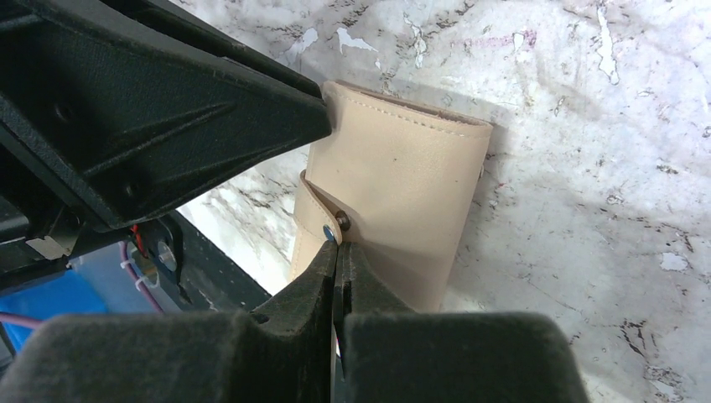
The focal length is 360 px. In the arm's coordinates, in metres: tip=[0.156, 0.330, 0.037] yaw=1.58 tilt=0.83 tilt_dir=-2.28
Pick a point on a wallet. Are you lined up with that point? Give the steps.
Wallet: at (391, 174)
Going straight down, the gripper lands at: (378, 227)
Gap right in the image ≈ 0.019 m
Gap up in the image ≈ 0.034 m
Image right, in the arm's axes = (cos(yaw), sin(yaw)) = (cos(1.58), sin(1.58)) = (-0.009, 1.000)
Image up, in the arm's axes = (-sin(yaw), cos(yaw)) = (-1.000, -0.009)
Move = gap right × image right + gap up × image up = 0.019 × (-0.009, 1.000) + 0.034 × (-1.000, -0.009) = (-0.034, 0.019) m
Goal = tip + move = (0.156, 0.330) + (-0.034, 0.019) = (0.122, 0.349) m
Distance to move = √((-0.034)² + 0.019²) = 0.039 m
Lined up (within 0.02 m)? 0.039 ≥ 0.02, so no
